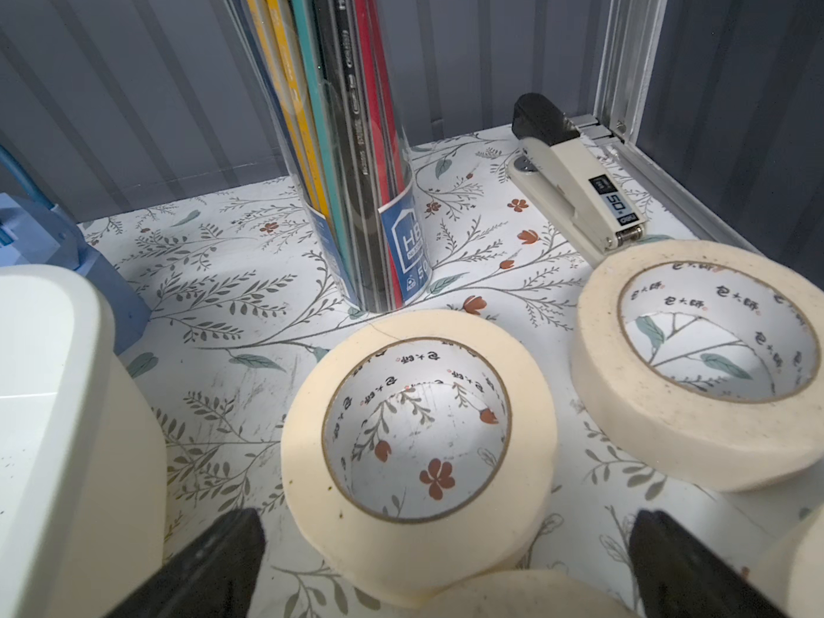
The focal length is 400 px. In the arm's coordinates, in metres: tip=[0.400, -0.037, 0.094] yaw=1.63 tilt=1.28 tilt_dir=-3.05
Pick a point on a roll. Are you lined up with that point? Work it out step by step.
Roll: pixel (723, 367)
Going straight down, the gripper lands at: (468, 589)
Offset right in the picture ~ 0.136 m
Offset up in the picture ~ 0.099 m
Picture right, in the arm's axes = (cos(yaw), sin(yaw)) = (cos(1.63), sin(1.63)) = (-0.059, 0.998)
Picture up, in the arm's axes = (-sin(yaw), cos(yaw)) = (-0.998, -0.059)
Move = offset right * picture right + offset up * picture up = 0.136 * (-0.059, 0.998) + 0.099 * (-0.998, -0.059) = (-0.107, 0.130) m
Target = tip + move = (0.400, -0.037) + (-0.107, 0.130) = (0.293, 0.093) m
Distance to move = sqrt((-0.107)**2 + 0.130**2) = 0.168 m
Lined up (within 0.02 m)? 0.168 >= 0.02, so no
